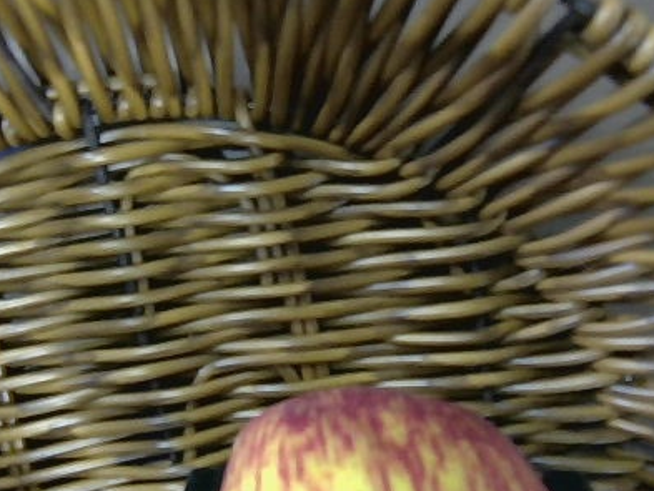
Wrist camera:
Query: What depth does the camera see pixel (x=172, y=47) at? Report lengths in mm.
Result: Around 140 mm.
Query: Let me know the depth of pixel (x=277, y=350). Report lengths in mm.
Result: Around 164 mm.
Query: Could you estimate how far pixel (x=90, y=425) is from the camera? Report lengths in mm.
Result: Around 166 mm.
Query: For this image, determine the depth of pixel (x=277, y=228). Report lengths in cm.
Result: Around 16.0 cm.
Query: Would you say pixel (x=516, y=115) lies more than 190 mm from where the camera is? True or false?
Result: False.
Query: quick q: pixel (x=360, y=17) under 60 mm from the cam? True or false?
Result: False.
